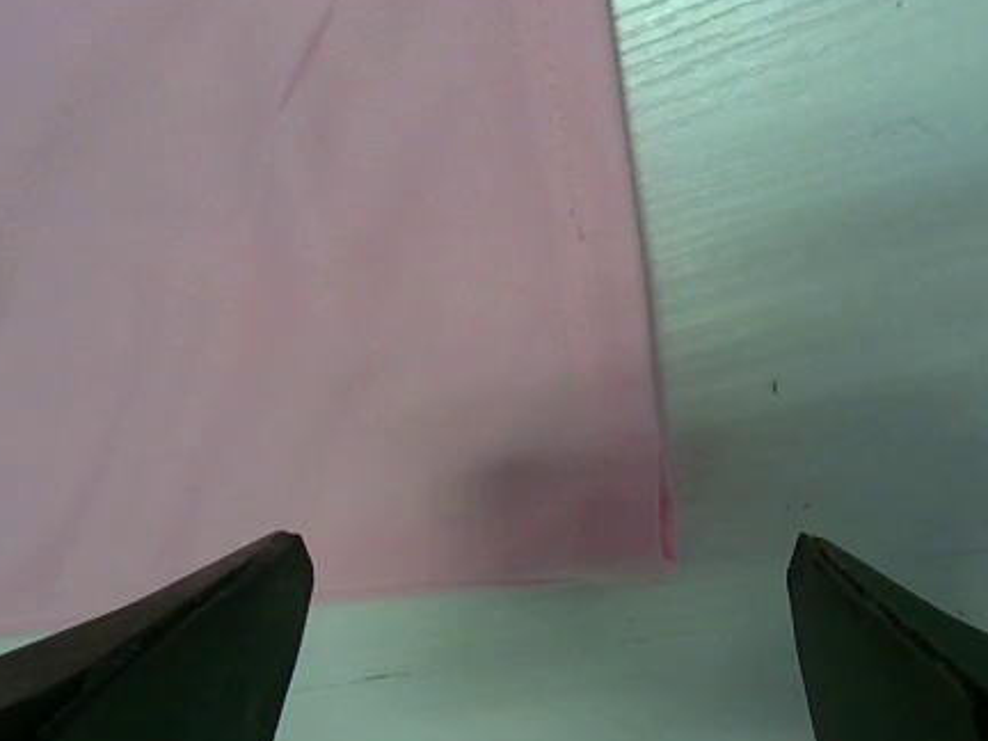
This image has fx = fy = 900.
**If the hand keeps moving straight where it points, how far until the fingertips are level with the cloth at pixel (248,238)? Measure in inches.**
3.0 in

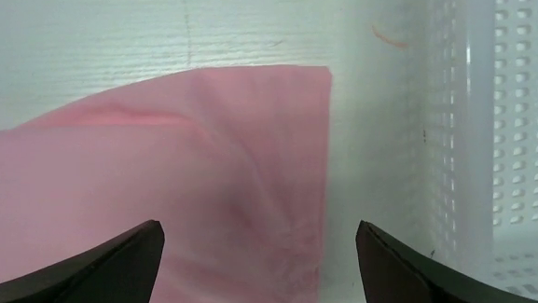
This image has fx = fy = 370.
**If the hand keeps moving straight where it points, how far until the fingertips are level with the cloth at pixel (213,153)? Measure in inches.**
3.1 in

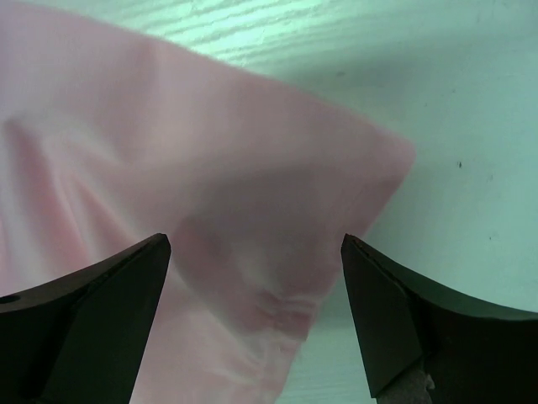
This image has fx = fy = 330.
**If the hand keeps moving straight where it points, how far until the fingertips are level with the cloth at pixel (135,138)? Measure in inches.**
1.4 in

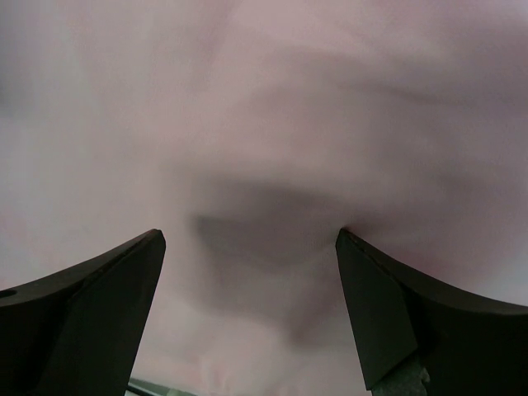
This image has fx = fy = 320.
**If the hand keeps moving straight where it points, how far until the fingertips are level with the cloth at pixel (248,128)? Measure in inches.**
1.2 in

